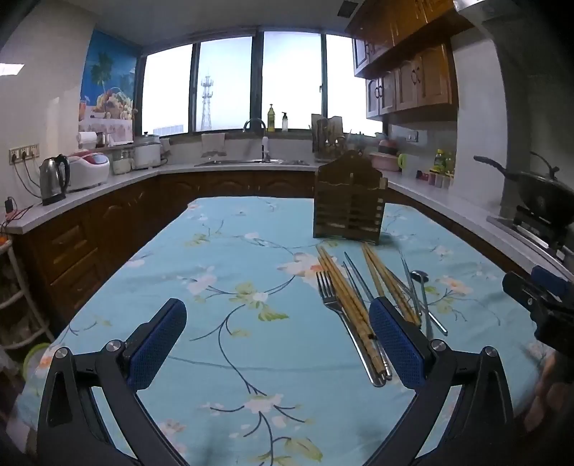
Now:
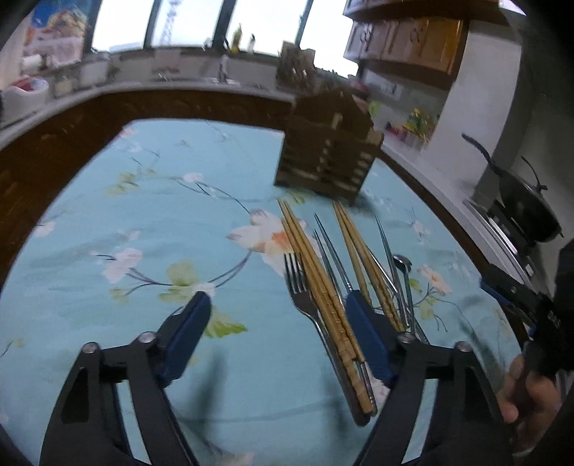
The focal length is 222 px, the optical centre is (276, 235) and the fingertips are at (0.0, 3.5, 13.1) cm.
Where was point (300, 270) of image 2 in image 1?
[329, 283]
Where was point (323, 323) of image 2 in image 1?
[346, 314]
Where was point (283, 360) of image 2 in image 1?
[314, 334]
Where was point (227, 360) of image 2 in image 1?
[272, 334]
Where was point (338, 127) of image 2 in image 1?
[352, 182]
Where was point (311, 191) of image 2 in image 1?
[343, 238]
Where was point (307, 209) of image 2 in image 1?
[338, 250]
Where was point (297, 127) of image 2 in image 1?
[323, 189]
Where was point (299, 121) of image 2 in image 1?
[323, 184]
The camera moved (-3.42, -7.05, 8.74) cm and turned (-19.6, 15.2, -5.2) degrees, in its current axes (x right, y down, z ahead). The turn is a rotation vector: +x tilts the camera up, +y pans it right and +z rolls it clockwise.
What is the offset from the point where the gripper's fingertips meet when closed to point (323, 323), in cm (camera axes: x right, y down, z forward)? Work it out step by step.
Same point in image 1: (346, 314)
Lens distortion: small
Corrected for the turn = (346, 314) rotated by (19.6, -15.2, 5.2) degrees = (279, 236)
Disparity in y = 236 - 323 = -87 px
Pixels from centre = 236 - 235 = 1 px
Depth = (focal length * move down - pixels from centre * move ahead) / disparity = (222 * (-7.05) - 1 * 8.74) / (-87) = (-1565.1 - 8.74) / (-87) = -1573.84 / (-87) = 18.1 cm
Right of the camera ~ 4.1 cm
Down from the camera ~ 7.7 cm
From the fingertips = (right, down, depth) - fingertips = (4.1, 7.7, 18.1) - (0.0, 3.5, 13.1) = (4.1, 4.2, 5.0) cm
Would closing now pinch that exact spot? no
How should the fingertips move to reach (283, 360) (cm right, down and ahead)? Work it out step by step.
Same point in image 1: (314, 334)
Lens distortion: large, but it mostly cancels out here
Corrected for the turn = (314, 334) rotated by (19.6, -15.2, 5.2) degrees = (248, 252)
Disparity in y = 252 - 360 = -108 px
Pixels from centre = 252 - 235 = 17 px
Depth = (focal length * move down - pixels from centre * move ahead) / disparity = (222 * (-7.05) - 17 * 8.74) / (-108) = (-1565.1 - 148.58) / (-108) = -1713.68 / (-108) = 15.9 cm
Right of the camera ~ 0.6 cm
Down from the camera ~ 10.0 cm
From the fingertips = (right, down, depth) - fingertips = (0.6, 10.0, 15.9) - (0.0, 3.5, 13.1) = (0.6, 6.5, 2.8) cm
Would closing now pinch that exact spot? no
